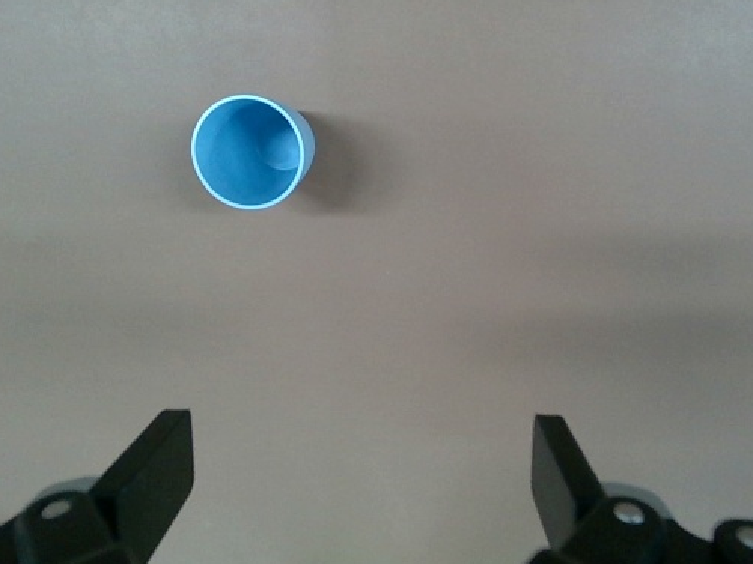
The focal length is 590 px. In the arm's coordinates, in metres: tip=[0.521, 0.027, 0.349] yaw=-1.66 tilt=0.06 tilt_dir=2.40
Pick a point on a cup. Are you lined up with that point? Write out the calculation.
Cup: pixel (253, 145)
Where the gripper would land: (404, 216)
Gap right in the picture ~ -0.127 m
Gap up in the picture ~ 0.064 m
Picture right, in the arm's axes = (cos(yaw), sin(yaw)) = (cos(-1.66), sin(-1.66)) = (-0.089, -0.996)
Picture up, in the arm's axes = (-sin(yaw), cos(yaw)) = (0.996, -0.089)
Move = gap right * picture right + gap up * picture up = -0.127 * (-0.089, -0.996) + 0.064 * (0.996, -0.089) = (0.075, 0.121) m
New position = tip + move = (0.521, 0.027) + (0.075, 0.121) = (0.596, 0.148) m
Length of the move = sqrt(0.075**2 + 0.121**2) = 0.142 m
Lined up (within 0.02 m)? 0.142 >= 0.02, so no
